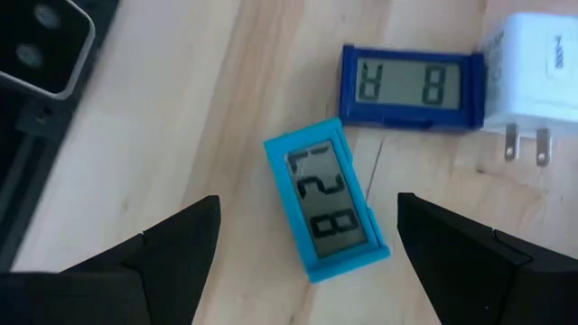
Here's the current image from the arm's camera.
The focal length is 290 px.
Q1. What's the as-the-crow-flies distance from the surface at (58, 144) to the surface at (445, 293)? (in millimetres) Use a full sentence.
A1. The 3D distance between the surface at (58, 144) and the surface at (445, 293) comes to 181 mm.

Q2. depth from camera for the surface at (58, 144)
(in millimetres) Use a full sentence.
A2. From the lens, the surface at (58, 144) is about 149 mm away.

Q3. Taking 300 mm as the threshold, is the surface at (271, 225) beyond it from the camera? Yes or no?
A3. no

Q4. What's the distance to the surface at (445, 293) from the camera position? (in millimetres) Use a full sentence.
A4. Relative to the camera, the surface at (445, 293) sits at a depth of 80 mm.

Q5. Let me know the depth of the surface at (379, 54). (in millimetres) Use a full sentence.
A5. By my estimate, the surface at (379, 54) is 133 mm from the camera.

Q6. Could you check if the surface at (218, 186) is closer to the camera than 80 mm? Yes or no?
A6. no

